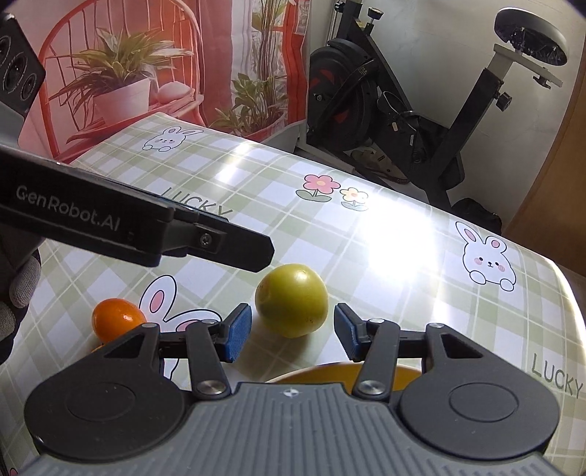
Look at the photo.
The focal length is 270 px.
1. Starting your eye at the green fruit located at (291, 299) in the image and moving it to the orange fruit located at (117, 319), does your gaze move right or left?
left
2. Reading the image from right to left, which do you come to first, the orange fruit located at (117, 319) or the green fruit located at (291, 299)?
the green fruit
